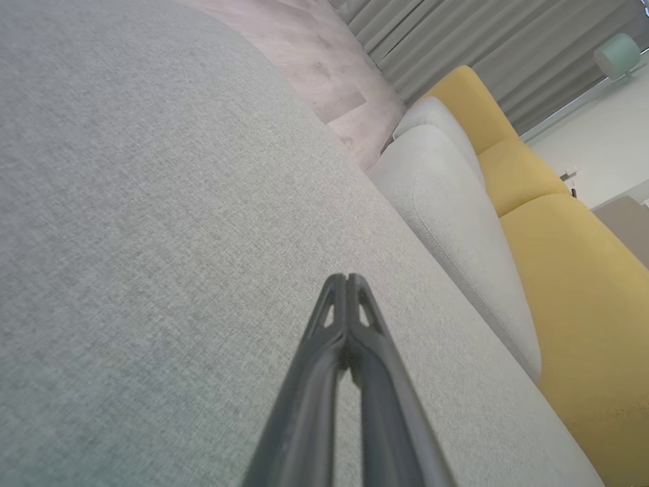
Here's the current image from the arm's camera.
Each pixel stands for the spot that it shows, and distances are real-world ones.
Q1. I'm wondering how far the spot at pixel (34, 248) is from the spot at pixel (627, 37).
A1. Roughly 355.5 cm.

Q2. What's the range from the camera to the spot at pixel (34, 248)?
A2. Somewhere near 12.0 cm.

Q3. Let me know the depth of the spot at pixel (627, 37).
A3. That's 227.5 cm.

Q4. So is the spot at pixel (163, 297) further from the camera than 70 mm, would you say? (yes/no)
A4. Yes.

